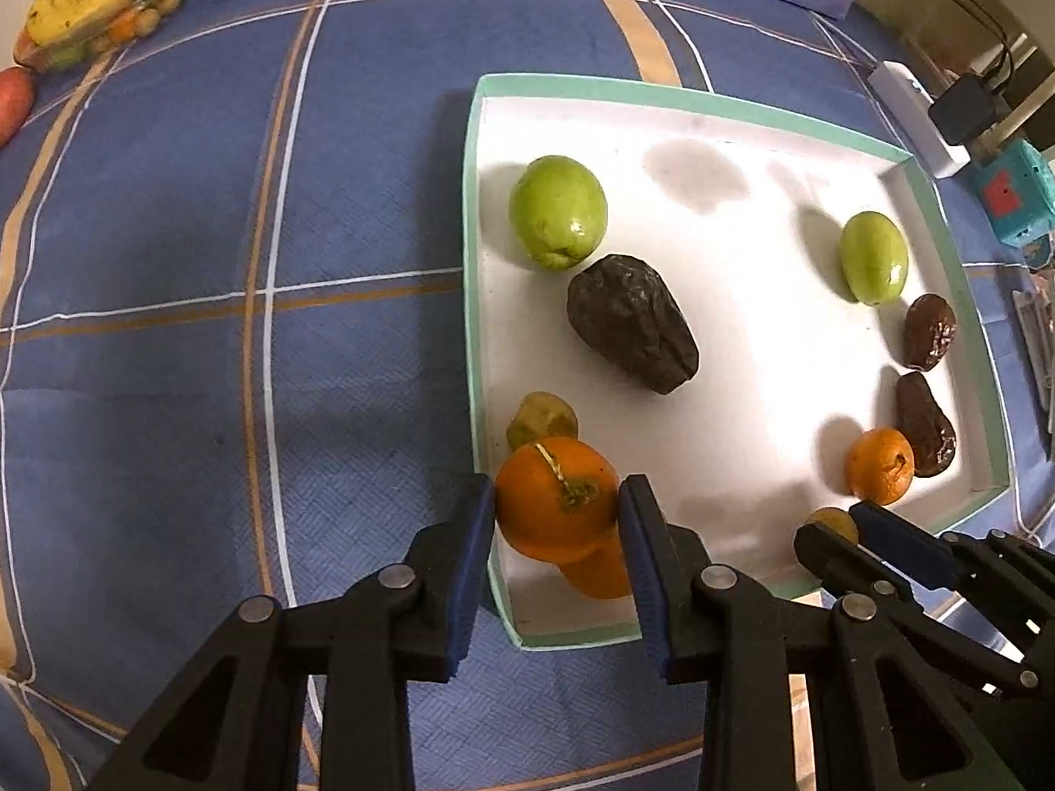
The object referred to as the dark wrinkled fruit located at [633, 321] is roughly 5.5 centimeters long.
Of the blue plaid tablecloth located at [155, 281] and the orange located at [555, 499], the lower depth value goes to the orange.
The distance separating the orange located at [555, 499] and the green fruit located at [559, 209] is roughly 10.2 centimeters.
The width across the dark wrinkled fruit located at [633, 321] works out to 3.5 centimeters.
